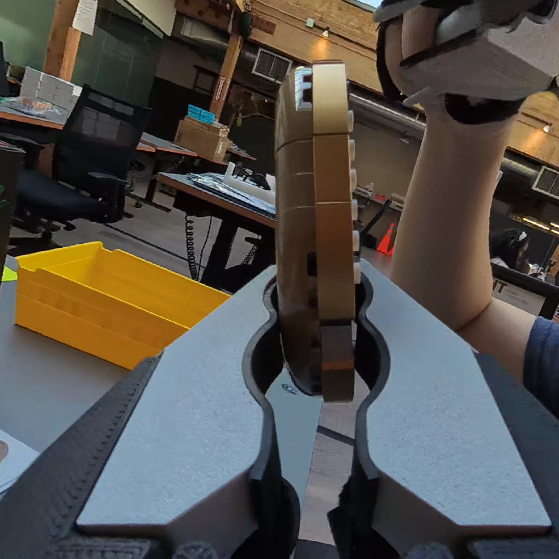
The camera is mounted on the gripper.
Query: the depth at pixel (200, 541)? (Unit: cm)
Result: 6 cm
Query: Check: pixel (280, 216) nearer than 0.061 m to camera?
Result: no
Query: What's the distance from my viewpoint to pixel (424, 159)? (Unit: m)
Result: 0.34 m
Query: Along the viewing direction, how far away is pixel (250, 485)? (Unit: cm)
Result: 7 cm
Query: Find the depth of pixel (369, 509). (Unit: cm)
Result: 7 cm
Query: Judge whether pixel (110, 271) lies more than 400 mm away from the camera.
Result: yes
